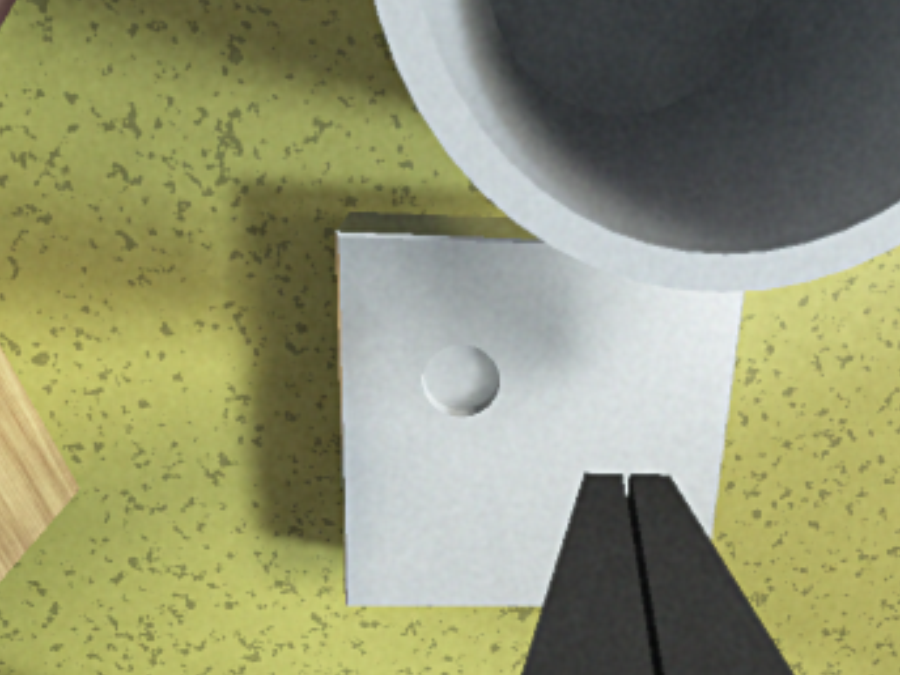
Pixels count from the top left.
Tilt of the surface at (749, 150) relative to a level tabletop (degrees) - 83°
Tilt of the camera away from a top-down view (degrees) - 18°
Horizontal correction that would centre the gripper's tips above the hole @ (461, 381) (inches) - 0.8 inches
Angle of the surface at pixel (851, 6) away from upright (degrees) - 9°
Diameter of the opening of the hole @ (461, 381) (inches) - 0.5 inches
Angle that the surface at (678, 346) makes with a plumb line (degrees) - 90°
